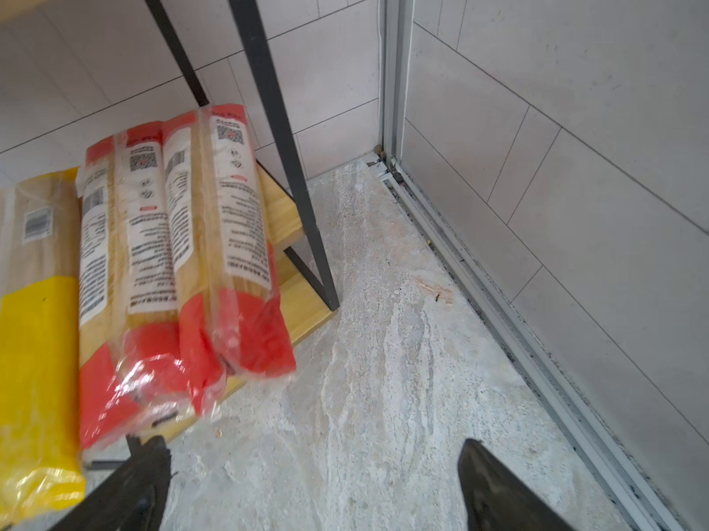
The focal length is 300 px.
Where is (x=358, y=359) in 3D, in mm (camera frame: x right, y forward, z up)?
(3, 365, -109)

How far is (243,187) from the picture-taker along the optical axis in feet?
0.736

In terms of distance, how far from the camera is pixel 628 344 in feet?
0.985

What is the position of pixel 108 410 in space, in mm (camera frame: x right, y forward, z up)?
(-149, 159, -82)

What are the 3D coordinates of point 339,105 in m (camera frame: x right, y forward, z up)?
(-0.027, 0.475, 0.230)

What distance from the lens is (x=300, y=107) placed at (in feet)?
1.477

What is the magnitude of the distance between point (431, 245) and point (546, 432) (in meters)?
0.249

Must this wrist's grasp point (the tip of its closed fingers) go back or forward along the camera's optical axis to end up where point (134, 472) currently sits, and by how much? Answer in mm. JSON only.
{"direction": "back", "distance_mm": 23}

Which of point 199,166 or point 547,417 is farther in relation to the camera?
point 547,417

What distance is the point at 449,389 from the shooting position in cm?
34.3

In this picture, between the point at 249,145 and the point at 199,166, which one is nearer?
the point at 199,166

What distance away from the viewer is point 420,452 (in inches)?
12.39

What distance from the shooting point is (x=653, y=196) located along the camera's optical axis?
243 millimetres

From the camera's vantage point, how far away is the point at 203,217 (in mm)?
189

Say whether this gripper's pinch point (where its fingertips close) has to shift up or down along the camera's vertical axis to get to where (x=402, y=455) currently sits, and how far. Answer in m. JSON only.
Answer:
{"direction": "down", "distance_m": 0.133}

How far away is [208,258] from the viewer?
167 millimetres

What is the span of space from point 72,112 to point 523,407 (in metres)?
0.598

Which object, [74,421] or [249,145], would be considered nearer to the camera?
[74,421]

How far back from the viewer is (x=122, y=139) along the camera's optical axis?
10.99 inches

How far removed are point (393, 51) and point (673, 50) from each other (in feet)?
0.981

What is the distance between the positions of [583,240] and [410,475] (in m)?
0.269

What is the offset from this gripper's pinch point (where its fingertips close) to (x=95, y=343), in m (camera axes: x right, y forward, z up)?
(-0.160, 0.082, 0.008)

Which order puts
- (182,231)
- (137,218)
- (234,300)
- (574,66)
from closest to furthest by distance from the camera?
(234,300), (182,231), (137,218), (574,66)

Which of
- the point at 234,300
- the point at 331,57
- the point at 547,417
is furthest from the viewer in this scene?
the point at 331,57

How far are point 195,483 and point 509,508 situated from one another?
1.203ft

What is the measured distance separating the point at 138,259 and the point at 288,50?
0.325m

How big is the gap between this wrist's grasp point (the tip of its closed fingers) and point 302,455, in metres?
0.271
